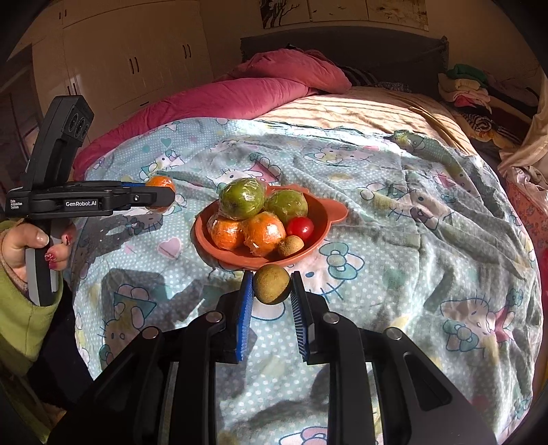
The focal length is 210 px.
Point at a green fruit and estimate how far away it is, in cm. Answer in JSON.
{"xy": [242, 198], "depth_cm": 19.7}
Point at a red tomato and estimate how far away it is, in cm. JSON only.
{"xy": [299, 226], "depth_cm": 20.4}
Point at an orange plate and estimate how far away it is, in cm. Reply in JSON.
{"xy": [324, 212], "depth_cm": 21.3}
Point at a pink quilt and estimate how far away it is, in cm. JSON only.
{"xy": [286, 80], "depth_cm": 74.7}
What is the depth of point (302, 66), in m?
0.761
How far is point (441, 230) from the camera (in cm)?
16.6
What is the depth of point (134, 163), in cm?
37.5
